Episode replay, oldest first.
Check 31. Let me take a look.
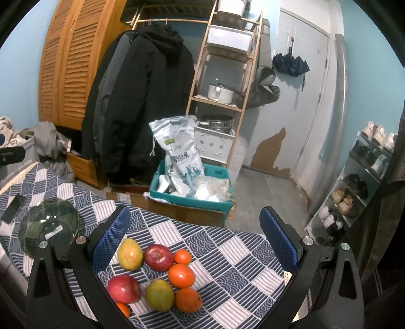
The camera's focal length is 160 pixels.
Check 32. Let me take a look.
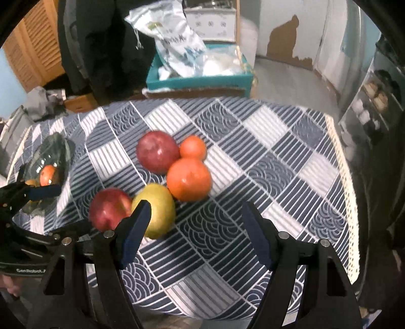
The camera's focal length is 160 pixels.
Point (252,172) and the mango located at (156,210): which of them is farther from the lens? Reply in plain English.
It would be point (252,172).
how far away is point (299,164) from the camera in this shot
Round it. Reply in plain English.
That's 10 inches.
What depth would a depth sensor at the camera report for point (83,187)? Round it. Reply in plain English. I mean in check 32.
10 inches from the camera.
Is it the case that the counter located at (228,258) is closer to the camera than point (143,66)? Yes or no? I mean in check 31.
Yes
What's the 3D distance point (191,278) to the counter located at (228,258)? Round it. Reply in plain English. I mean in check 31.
Close to 6 inches.
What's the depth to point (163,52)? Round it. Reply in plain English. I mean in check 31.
24 inches, roughly.
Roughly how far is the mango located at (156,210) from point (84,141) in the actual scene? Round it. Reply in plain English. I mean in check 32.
I'd say 11 inches.
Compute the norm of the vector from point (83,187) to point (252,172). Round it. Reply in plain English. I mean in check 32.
The distance is about 13 inches.
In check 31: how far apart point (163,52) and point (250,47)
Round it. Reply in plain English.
Best guess: 17 inches.
